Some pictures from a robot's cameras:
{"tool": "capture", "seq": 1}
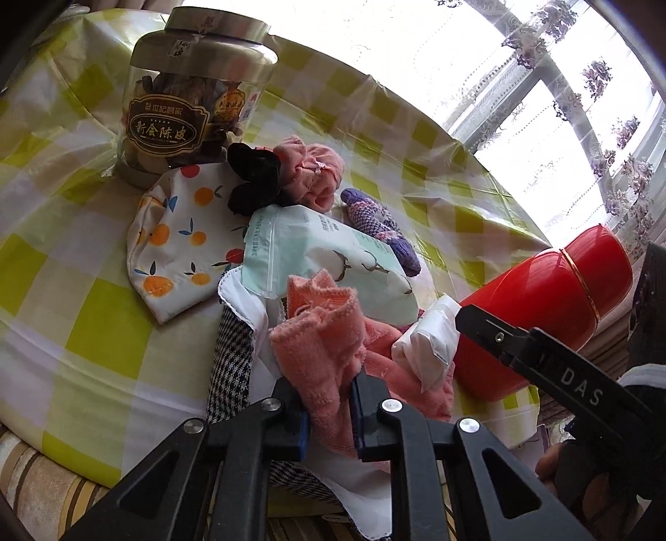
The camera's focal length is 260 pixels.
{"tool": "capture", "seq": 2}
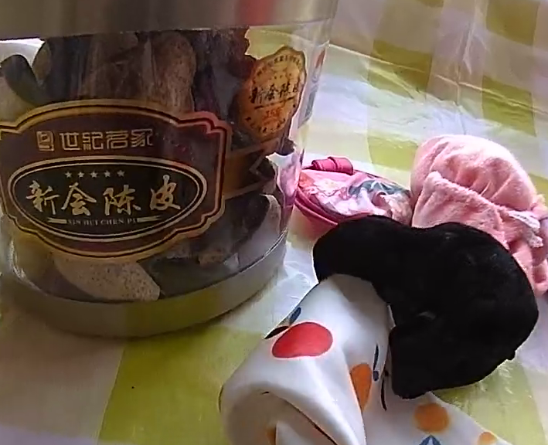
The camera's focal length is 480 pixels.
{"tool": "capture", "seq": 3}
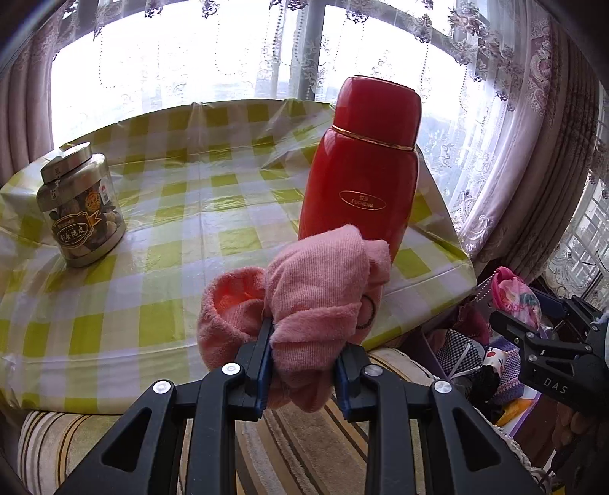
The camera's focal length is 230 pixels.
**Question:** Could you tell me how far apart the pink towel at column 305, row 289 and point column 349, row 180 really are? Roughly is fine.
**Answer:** 15 cm

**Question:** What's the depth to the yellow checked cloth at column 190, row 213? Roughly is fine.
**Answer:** 37 cm

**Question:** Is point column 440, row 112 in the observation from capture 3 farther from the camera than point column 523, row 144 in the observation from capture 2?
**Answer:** yes

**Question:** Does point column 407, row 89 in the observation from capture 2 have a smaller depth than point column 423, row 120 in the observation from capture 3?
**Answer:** yes

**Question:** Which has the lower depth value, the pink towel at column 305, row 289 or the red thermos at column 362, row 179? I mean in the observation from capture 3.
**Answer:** the pink towel

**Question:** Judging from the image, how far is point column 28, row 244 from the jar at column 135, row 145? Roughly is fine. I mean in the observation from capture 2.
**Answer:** 6 cm

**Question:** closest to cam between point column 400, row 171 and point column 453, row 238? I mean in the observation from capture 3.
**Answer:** point column 400, row 171

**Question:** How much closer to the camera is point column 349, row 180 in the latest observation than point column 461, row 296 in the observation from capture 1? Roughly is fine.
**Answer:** 15 cm

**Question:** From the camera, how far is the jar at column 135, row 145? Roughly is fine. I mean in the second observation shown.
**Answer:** 13 cm

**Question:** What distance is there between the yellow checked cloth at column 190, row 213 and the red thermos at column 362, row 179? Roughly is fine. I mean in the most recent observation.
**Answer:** 29 cm

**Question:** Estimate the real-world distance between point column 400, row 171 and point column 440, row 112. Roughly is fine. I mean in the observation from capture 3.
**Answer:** 82 cm

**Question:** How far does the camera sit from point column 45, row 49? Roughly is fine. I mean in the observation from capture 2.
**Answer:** 11 cm

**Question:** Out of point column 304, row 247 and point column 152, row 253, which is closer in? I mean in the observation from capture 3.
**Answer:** point column 304, row 247

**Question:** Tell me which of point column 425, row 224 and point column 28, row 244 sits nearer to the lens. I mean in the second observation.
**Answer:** point column 28, row 244

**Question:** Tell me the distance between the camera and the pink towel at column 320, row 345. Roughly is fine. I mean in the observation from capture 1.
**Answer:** 9 cm

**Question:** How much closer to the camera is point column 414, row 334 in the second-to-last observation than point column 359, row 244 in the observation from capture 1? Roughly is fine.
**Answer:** 5 cm

